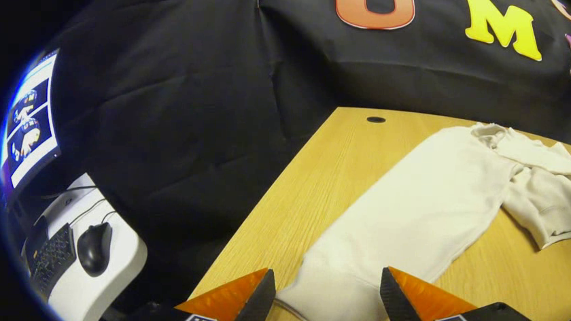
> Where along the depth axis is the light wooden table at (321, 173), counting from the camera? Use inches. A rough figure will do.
Approx. 12 inches.
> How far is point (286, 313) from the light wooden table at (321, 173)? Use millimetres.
Approx. 225 millimetres.
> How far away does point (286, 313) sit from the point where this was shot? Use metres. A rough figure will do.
Approx. 0.13 metres.
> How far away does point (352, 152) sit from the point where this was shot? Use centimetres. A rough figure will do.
Approx. 37 centimetres.
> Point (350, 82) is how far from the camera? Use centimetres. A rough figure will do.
Approx. 66 centimetres.
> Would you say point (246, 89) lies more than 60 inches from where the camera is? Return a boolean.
False
